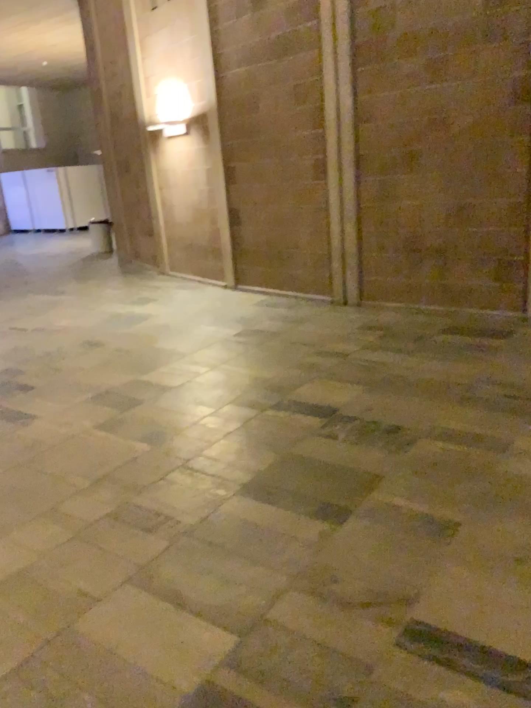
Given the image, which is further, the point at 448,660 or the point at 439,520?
the point at 439,520

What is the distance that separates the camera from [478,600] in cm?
208

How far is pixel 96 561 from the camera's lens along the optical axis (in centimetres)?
248

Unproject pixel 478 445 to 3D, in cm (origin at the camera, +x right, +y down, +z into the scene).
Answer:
(114, 53, 313)

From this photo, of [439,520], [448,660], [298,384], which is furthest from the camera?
[298,384]

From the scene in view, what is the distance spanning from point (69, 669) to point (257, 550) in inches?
32.9

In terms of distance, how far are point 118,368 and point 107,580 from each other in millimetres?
2691

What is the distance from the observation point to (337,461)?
312cm

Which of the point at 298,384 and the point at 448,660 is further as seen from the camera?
the point at 298,384

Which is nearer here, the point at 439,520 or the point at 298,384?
the point at 439,520

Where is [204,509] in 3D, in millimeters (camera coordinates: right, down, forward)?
(-284, 774, 2805)

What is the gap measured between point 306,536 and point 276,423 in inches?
45.6

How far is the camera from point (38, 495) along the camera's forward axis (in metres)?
3.06

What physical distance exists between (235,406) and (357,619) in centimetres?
203

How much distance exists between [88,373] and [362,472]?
2689mm

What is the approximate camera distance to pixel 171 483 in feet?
9.98

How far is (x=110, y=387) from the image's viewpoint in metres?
4.47

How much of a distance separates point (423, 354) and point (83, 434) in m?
2.57

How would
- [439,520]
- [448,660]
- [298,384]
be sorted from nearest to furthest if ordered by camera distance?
[448,660]
[439,520]
[298,384]

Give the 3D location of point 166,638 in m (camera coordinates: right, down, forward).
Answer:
(-0.34, 1.02, 2.05)

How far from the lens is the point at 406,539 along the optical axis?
2439 millimetres

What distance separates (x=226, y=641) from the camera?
2010mm

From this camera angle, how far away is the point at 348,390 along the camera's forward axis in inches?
159
